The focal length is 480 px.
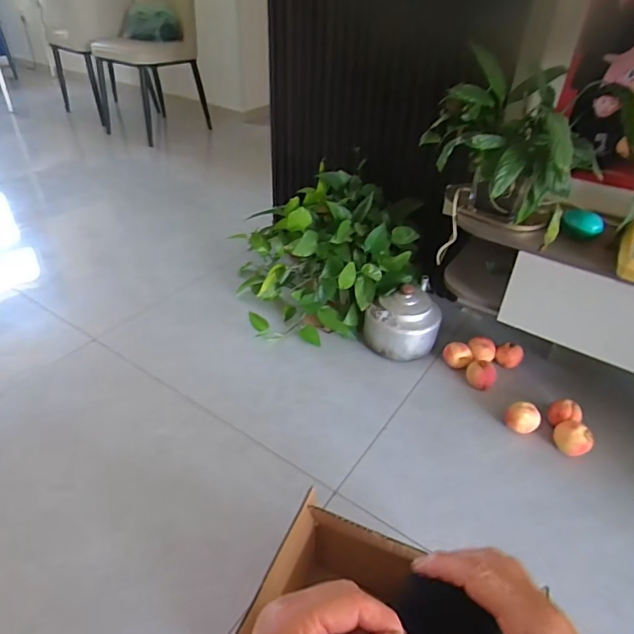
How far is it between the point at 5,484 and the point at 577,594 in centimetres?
108.2

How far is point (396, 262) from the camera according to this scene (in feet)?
4.203

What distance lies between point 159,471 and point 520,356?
938 millimetres

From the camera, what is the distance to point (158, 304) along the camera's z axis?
145.9 centimetres

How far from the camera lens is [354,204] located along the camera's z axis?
1405 mm

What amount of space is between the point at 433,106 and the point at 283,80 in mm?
498

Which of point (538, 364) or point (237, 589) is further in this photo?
point (538, 364)

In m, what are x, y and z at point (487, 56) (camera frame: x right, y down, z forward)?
(0.362, -0.555, 1.018)

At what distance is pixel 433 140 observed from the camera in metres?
1.052

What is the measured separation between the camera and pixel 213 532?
89.8cm

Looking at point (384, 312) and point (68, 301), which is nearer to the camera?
point (384, 312)

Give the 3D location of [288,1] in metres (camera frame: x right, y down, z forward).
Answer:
(-0.082, -0.899, 1.360)

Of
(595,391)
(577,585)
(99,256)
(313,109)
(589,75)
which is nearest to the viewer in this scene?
(577,585)

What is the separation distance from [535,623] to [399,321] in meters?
0.945

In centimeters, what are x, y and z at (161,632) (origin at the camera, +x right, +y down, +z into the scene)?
(-25.3, 51.4, 77.8)

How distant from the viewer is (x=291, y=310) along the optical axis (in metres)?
1.431

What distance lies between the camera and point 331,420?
1110mm

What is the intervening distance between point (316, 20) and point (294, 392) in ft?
3.413

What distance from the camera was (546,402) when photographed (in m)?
1.176

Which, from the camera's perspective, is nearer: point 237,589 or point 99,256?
point 237,589

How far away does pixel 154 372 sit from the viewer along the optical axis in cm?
124.5

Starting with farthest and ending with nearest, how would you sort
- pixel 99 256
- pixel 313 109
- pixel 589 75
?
pixel 99 256 > pixel 313 109 > pixel 589 75

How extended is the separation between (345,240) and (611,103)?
2.161 feet
